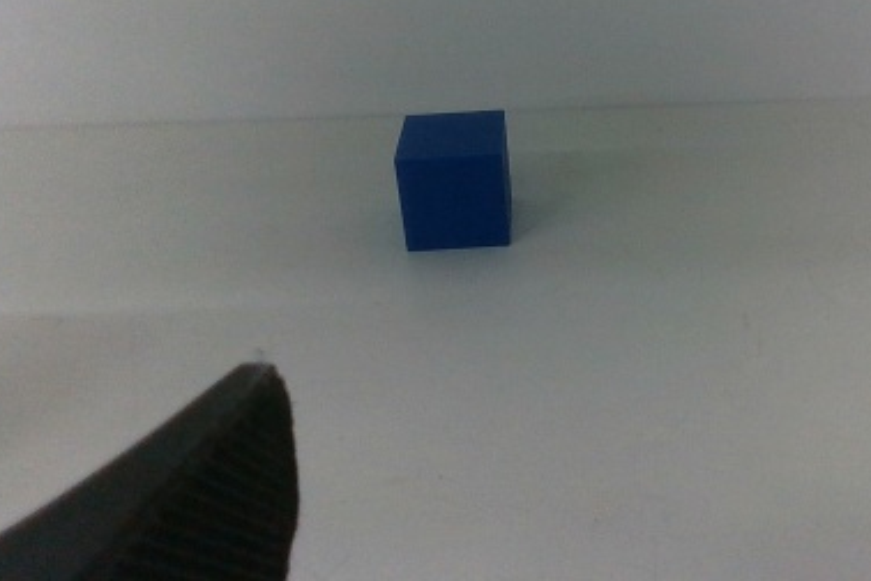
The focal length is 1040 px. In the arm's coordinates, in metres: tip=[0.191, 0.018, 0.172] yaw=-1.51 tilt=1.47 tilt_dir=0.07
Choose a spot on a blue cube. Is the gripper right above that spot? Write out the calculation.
Blue cube: pixel (452, 180)
Going straight down, the gripper lands: below the picture
Gap right in the picture ≈ -0.061 m
Gap up in the picture ≈ 0.342 m
Picture right, in the arm's axes = (cos(yaw), sin(yaw)) = (cos(-1.51), sin(-1.51)) = (0.061, -0.998)
Picture up, in the arm's axes = (-sin(yaw), cos(yaw)) = (0.998, 0.061)
Move = gap right · picture right + gap up · picture up = -0.061 · (0.061, -0.998) + 0.342 · (0.998, 0.061) = (0.338, 0.082) m
Target = tip + move = (0.191, 0.018) + (0.338, 0.082) = (0.529, 0.100) m
Distance to move = √(0.338² + 0.082²) = 0.348 m
Lined up (within 0.02 m)? 0.348 ≥ 0.02, so no
